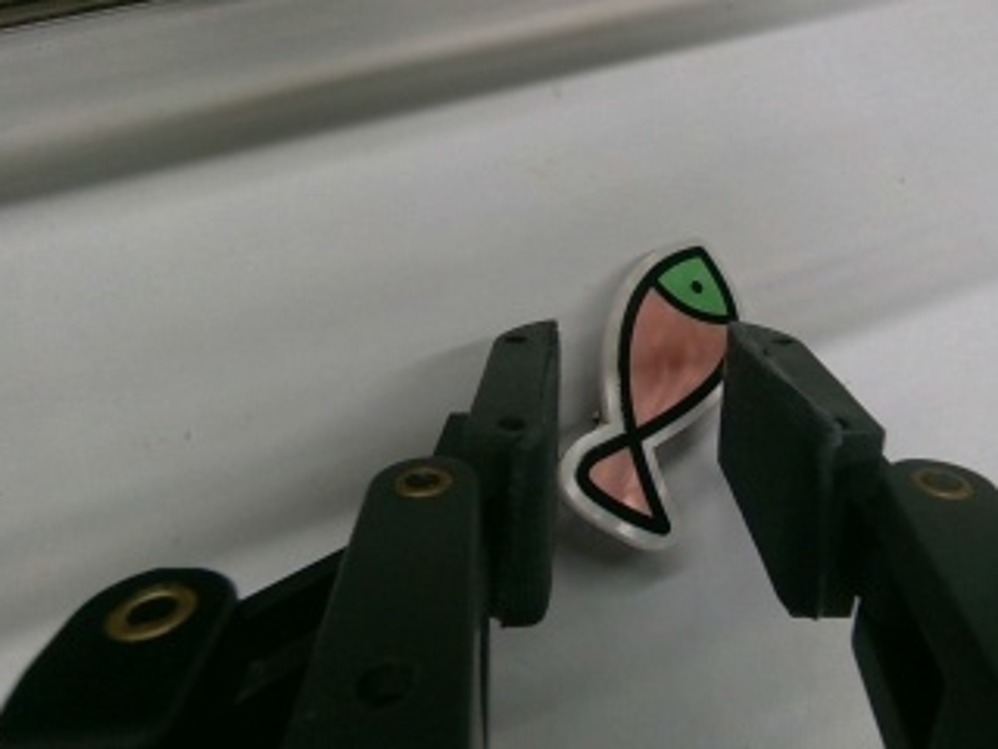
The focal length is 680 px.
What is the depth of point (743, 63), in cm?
14.1
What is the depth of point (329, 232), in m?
0.116
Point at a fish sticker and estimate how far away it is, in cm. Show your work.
Position in the image: (675, 307)
Edges: (604, 375), (707, 410)
Size in the image = √((707 − 604)² + (410 − 375)²) = 109 px
Real size ≈ 1.7 cm
Distance = focal length × real size ÷ size in the image = 680 × 1.7 ÷ 109 = 10.6 cm
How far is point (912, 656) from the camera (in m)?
0.065
